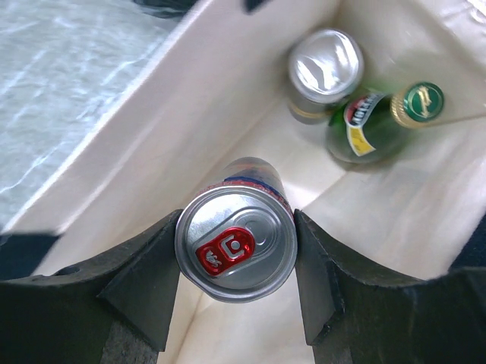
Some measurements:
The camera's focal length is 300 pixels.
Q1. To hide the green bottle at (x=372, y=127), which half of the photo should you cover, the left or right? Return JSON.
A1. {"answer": "right"}

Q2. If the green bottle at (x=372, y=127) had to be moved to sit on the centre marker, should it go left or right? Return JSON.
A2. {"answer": "left"}

